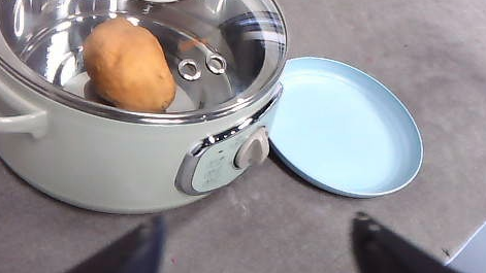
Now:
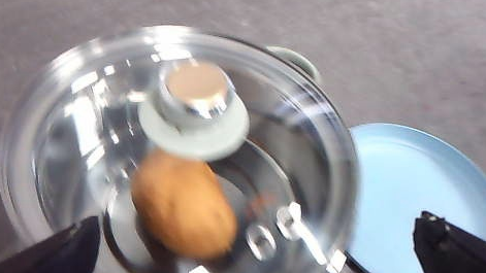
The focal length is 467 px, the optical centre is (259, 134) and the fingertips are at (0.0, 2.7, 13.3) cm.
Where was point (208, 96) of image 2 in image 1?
out of view
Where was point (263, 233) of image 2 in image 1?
[192, 63]
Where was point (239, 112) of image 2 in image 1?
out of view
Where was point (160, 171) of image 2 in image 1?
[112, 31]
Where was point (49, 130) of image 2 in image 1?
out of view
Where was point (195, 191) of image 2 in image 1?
[141, 50]
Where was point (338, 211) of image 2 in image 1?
[265, 79]
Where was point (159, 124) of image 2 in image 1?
out of view
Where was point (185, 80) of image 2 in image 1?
out of view
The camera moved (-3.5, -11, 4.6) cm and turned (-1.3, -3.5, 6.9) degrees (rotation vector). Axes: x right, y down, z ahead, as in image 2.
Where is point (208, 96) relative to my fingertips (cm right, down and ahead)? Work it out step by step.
Same point in image 1: out of view, so can't triangulate
Estimated depth ~ 29.2 cm
Right of the camera = (x - centre x) * depth / focal length = (208 - 259) * 29.2 / 467 = -3.2 cm
Down from the camera = (y - centre y) * depth / focal length = (96 - 134) * 29.2 / 467 = -2.4 cm
From the fingertips = (right, down, depth) - fingertips = (-3.2, -2.4, 29.2) - (0.0, 2.7, 13.3) = (-3.2, -5.1, 15.9) cm
Is that point where the fingertips would close? no
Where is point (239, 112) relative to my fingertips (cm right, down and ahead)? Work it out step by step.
Same point in image 1: out of view, so can't triangulate
Estimated depth ~ 31.8 cm
Right of the camera = (x - centre x) * depth / focal length = (239 - 259) * 31.8 / 467 = -1.4 cm
Down from the camera = (y - centre y) * depth / focal length = (112 - 134) * 31.8 / 467 = -1.5 cm
From the fingertips = (right, down, depth) - fingertips = (-1.4, -1.5, 31.8) - (0.0, 2.7, 13.3) = (-1.4, -4.2, 18.5) cm
Is that point where the fingertips would close? no
